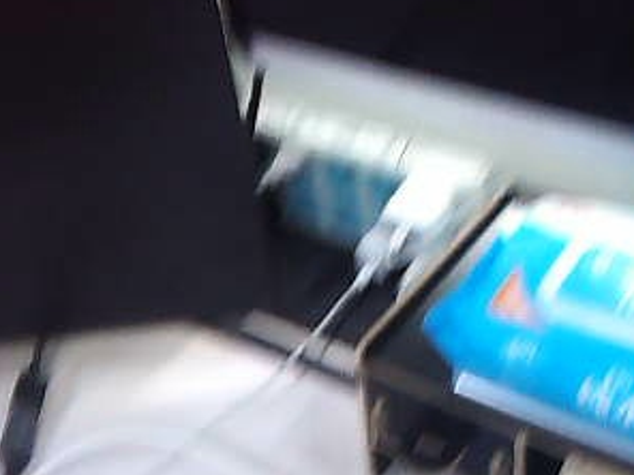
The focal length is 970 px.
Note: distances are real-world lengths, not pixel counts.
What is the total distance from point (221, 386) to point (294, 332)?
6.8 centimetres

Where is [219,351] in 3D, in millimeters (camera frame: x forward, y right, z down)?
(746, -72, 86)

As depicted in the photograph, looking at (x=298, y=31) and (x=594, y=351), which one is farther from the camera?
(x=298, y=31)

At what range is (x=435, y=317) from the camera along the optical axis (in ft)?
1.74

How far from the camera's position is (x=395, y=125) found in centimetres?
77.1

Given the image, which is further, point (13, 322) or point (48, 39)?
point (13, 322)

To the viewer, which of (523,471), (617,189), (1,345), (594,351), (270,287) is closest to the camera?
(594,351)

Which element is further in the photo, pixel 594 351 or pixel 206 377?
pixel 206 377

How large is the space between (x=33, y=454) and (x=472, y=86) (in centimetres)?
39.7

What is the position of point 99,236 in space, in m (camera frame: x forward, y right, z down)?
(0.649, -0.135, 0.000)

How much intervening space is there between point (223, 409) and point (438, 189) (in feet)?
0.73

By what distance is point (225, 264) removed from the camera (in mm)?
669

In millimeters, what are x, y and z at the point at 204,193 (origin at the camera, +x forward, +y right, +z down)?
(630, -69, -27)

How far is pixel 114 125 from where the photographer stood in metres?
0.59

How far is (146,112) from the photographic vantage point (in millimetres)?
589

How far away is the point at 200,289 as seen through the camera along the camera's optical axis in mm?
683

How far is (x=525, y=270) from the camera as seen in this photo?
0.53 m

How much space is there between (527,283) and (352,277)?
284 mm

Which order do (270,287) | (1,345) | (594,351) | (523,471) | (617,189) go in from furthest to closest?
1. (1,345)
2. (270,287)
3. (617,189)
4. (523,471)
5. (594,351)

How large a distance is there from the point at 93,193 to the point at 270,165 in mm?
200

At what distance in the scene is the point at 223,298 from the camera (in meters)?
0.69

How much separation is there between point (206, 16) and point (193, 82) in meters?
0.04

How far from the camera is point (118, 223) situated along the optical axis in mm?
643
